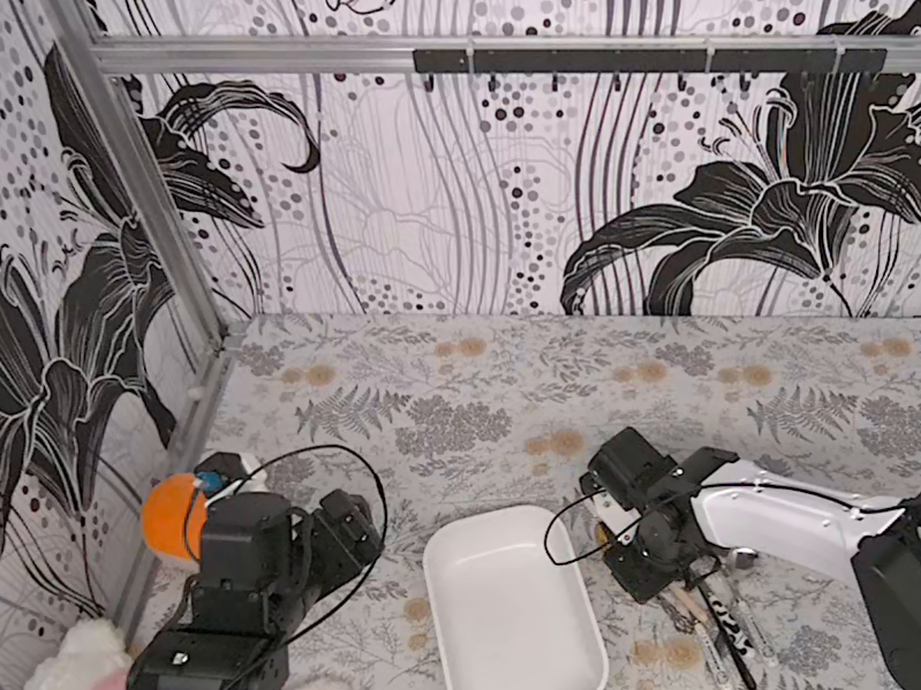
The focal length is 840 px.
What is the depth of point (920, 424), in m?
1.12
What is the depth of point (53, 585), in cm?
90.7
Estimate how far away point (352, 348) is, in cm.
121.4
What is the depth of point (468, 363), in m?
1.20
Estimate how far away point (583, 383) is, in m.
1.17
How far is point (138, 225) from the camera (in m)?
1.08
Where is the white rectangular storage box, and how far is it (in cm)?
(518, 620), 94.0 cm
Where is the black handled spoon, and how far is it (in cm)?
(747, 674), 90.0 cm
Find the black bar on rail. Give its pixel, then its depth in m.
(427, 61), 0.923 m
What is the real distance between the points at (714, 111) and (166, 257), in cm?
74.8
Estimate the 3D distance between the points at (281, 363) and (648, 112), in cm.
61.3
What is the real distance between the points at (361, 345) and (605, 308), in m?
0.36
